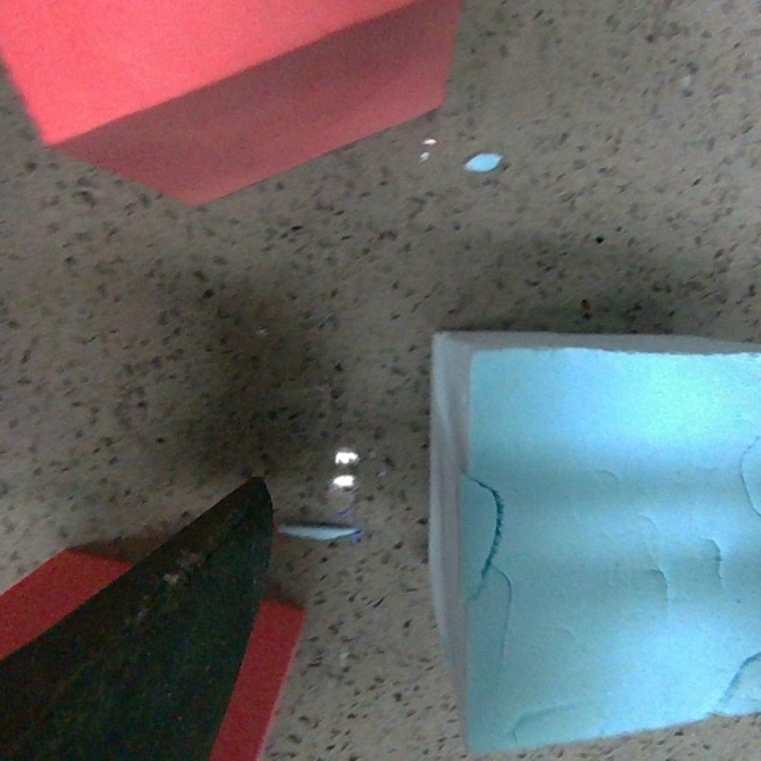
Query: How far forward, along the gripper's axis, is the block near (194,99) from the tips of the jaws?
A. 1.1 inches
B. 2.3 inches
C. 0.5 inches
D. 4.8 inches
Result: C
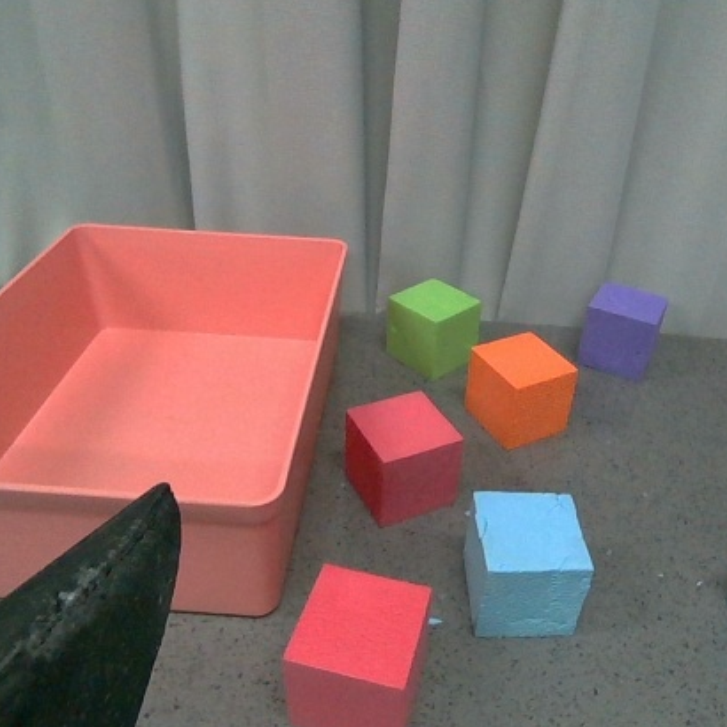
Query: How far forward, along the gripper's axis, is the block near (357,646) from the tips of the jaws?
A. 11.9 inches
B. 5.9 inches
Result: B
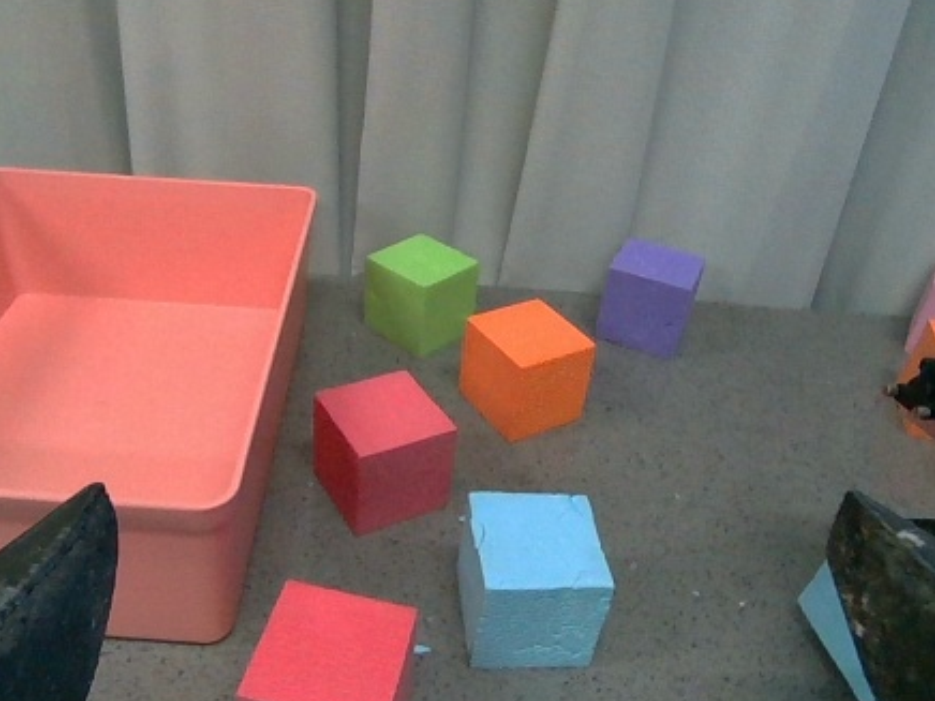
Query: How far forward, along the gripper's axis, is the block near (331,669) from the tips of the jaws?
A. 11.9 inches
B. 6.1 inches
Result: B
